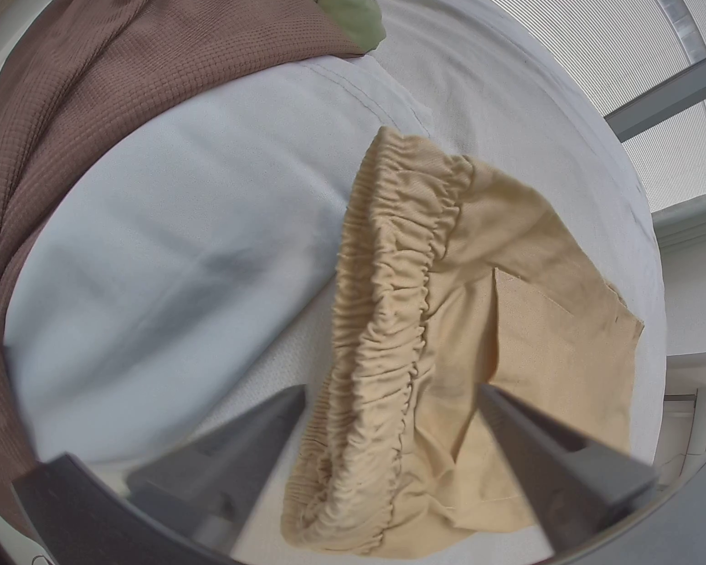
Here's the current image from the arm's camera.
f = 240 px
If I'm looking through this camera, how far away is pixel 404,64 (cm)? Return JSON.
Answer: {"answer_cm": 14.9}
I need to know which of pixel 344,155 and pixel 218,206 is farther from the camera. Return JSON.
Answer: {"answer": "pixel 344,155"}
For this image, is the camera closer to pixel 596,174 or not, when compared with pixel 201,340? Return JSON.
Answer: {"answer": false}
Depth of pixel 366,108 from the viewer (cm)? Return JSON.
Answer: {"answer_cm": 9.7}
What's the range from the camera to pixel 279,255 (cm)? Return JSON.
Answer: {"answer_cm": 9.0}
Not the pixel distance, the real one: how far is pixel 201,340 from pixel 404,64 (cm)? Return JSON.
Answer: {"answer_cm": 23.5}
